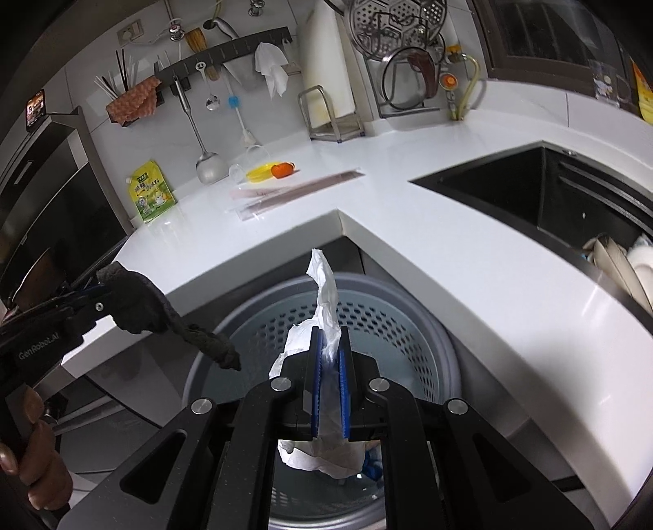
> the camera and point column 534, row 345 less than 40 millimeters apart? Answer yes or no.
no
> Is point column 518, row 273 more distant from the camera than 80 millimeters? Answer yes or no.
yes
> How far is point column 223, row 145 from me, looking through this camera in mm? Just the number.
650
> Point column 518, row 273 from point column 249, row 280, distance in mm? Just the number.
257
